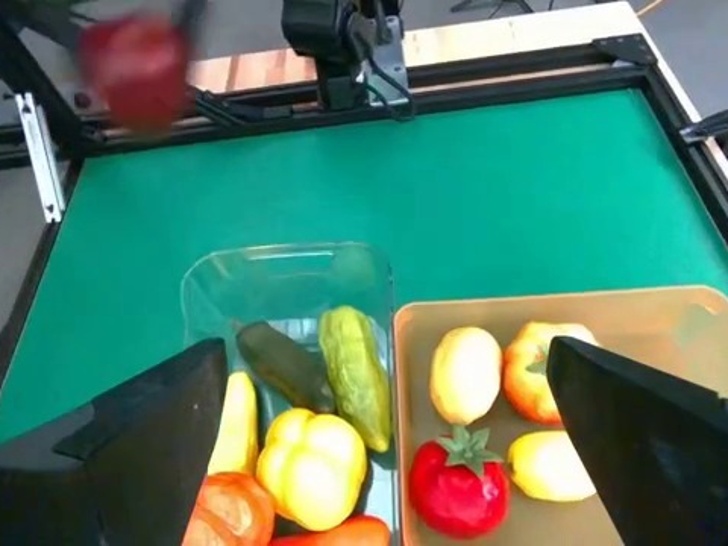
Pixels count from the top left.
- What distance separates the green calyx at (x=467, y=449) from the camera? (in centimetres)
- I'd say 34 centimetres.
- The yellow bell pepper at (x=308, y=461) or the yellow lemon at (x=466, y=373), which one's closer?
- The yellow bell pepper is in front.
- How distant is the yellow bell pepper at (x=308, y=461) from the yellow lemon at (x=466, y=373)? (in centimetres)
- I get 14 centimetres.
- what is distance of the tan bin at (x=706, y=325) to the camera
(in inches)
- It's about 15 inches away.
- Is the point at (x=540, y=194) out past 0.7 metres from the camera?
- nope
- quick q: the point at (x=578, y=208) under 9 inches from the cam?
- nope
